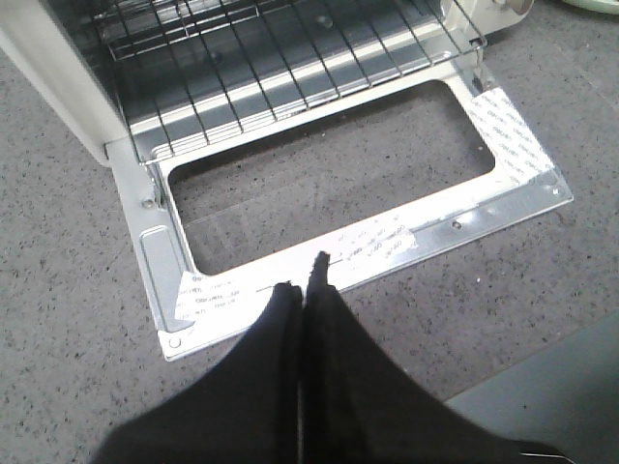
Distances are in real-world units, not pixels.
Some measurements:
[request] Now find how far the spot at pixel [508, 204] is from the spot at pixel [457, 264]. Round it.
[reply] 0.05 m
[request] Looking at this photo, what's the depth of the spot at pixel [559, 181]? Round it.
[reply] 0.32 m
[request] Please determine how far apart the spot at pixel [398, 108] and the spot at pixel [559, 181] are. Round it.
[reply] 0.14 m
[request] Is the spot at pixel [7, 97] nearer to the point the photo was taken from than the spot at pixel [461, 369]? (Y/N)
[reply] N
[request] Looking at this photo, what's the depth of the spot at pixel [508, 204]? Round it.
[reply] 0.32 m
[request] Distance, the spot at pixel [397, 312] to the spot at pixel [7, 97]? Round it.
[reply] 0.37 m
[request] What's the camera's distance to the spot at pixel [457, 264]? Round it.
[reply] 0.34 m
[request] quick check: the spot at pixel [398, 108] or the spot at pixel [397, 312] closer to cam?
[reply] the spot at pixel [397, 312]
